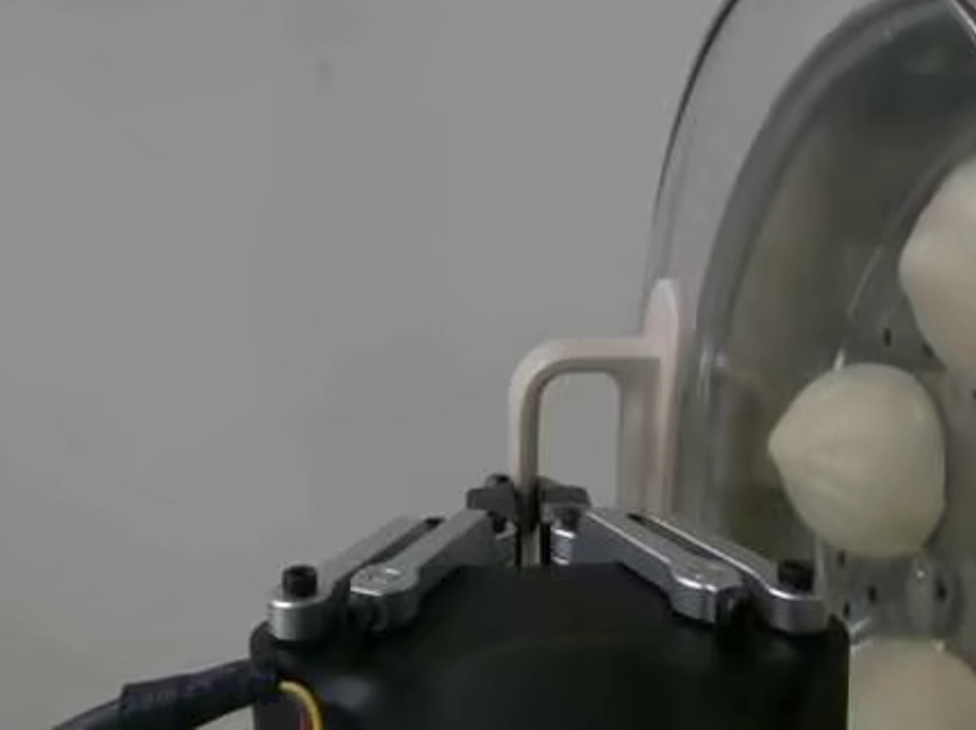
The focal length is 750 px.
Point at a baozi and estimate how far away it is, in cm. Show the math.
Pixel: (861, 458)
Edges: (833, 372), (894, 555)
Apparent span = sqrt((894 - 833)**2 + (555 - 372)**2) = 193 px
Real span ~ 7.2 cm
Distance = focal length * real span / apparent span = 750 * 7.2 / 193 = 28.0 cm
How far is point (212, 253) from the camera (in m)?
0.567
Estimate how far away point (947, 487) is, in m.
0.270
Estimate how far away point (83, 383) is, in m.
0.583
